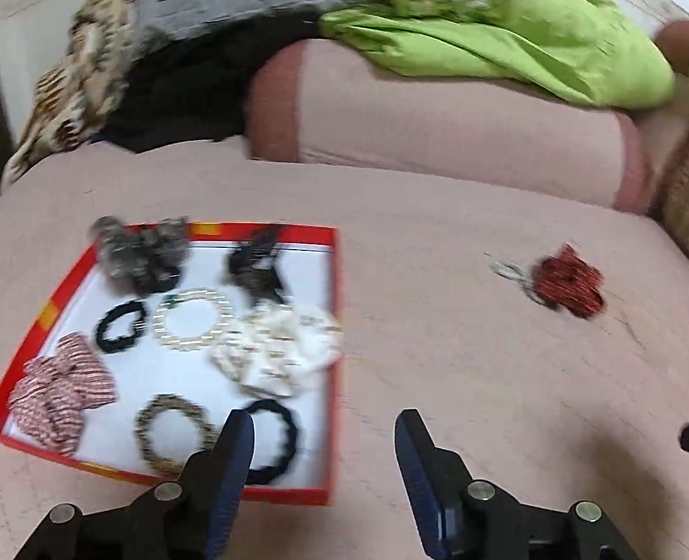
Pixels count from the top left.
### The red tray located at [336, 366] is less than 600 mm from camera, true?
Yes

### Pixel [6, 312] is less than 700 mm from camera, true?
Yes

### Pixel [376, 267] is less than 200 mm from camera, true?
No

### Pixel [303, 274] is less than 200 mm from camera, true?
No

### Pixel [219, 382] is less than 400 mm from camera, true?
Yes

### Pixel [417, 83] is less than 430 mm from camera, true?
No

